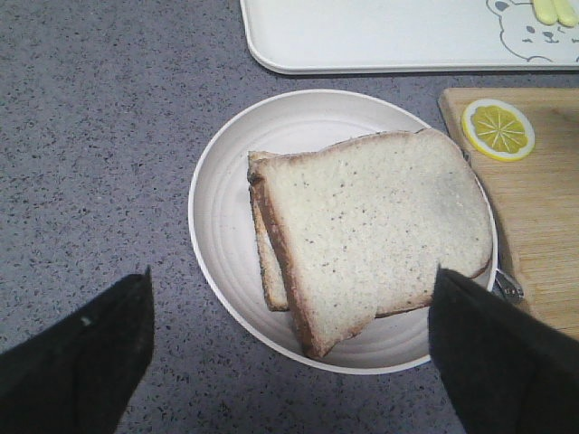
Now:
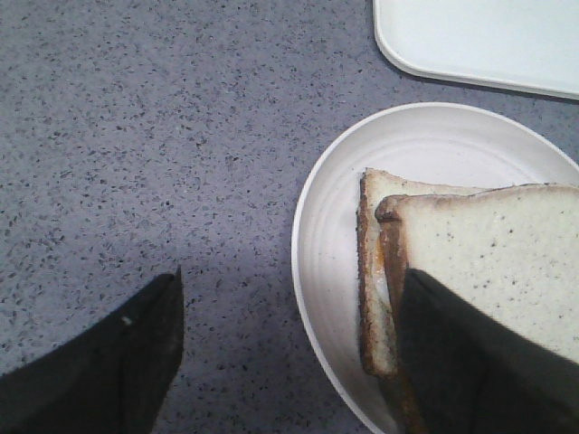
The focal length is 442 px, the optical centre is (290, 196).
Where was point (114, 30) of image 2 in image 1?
[21, 79]
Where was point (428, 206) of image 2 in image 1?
[284, 164]
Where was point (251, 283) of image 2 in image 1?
[165, 261]
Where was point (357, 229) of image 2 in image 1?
[251, 201]
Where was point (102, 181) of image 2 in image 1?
[25, 201]
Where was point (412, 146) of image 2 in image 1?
[290, 130]
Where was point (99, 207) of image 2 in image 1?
[25, 222]
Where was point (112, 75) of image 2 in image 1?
[23, 115]
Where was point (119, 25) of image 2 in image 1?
[25, 74]
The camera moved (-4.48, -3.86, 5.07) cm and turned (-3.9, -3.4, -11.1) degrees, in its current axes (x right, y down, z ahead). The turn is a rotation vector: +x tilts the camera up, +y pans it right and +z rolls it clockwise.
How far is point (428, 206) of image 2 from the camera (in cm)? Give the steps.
Same point in image 1: (284, 164)
Lens distortion: small
Without the rotation = (284, 164) rotated by (3.9, 3.4, 11.1) degrees = (319, 136)
Shift in x = 319 − 428 = -109 px
Pixels from centre = 319 − 290 = 29 px
Depth = (focal length × move right − pixels from centre × move ahead) / shift = (442 × (-4.48) − 29 × 5.07) / (-109) = (-1980.16 − 147.03) / (-109) = -2127.19 / (-109) = 19.5 cm
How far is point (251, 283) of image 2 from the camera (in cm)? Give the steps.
Same point in image 1: (165, 261)
Lens distortion: small
Without the rotation = (165, 261) rotated by (3.9, 3.4, 11.1) degrees = (186, 208)
Shift in y = 208 − 283 = -75 px
Pixels from centre = 208 − 196 = 12 px
Depth = (focal length × move down − pixels from centre × move ahead) / shift = (442 × (-3.86) − 12 × 5.07) / (-75) = (-1706.12 − 60.84) / (-75) = -1766.96 / (-75) = 23.6 cm
